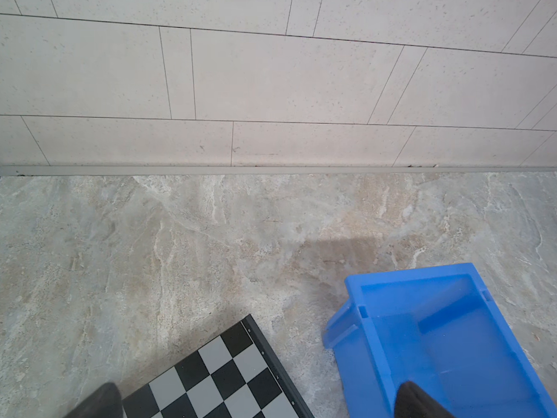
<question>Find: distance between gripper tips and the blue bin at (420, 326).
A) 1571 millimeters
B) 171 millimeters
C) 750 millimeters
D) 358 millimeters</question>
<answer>D</answer>
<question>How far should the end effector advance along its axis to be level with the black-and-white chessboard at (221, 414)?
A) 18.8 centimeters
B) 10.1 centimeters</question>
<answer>B</answer>
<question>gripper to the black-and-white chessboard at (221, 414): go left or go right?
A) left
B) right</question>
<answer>A</answer>
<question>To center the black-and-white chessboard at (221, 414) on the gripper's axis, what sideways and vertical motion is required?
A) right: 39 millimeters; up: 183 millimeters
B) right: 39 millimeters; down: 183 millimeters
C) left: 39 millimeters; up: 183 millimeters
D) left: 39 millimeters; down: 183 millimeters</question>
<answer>D</answer>
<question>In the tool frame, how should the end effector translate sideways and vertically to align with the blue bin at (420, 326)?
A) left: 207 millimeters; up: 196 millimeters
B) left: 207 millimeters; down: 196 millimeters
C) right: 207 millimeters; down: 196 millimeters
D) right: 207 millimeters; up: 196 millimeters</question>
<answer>C</answer>
